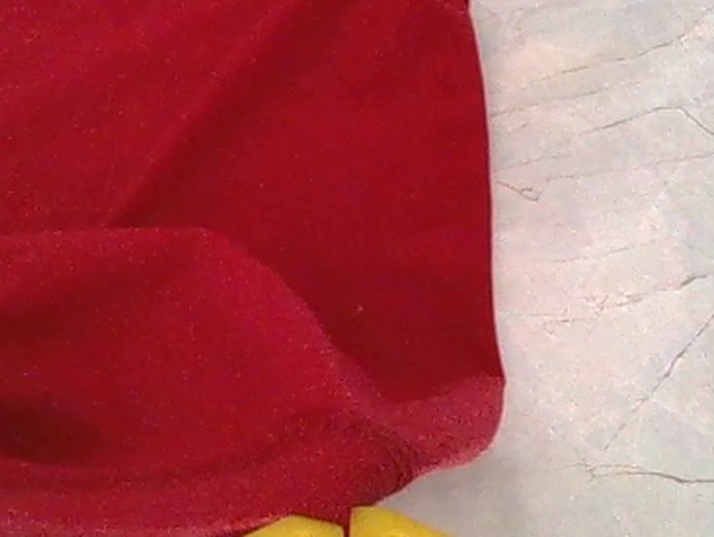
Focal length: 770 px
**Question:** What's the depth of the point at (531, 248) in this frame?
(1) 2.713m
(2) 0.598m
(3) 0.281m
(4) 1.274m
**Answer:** (3) 0.281m

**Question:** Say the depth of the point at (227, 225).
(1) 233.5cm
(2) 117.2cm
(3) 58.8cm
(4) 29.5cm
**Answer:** (4) 29.5cm

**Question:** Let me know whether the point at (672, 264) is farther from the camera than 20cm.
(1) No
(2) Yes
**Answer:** (2) Yes

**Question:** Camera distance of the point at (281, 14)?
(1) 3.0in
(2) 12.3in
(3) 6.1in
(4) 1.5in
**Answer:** (2) 12.3in

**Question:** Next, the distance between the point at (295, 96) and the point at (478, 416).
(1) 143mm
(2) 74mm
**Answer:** (1) 143mm

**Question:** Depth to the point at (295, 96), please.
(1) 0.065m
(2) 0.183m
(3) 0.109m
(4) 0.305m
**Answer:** (4) 0.305m

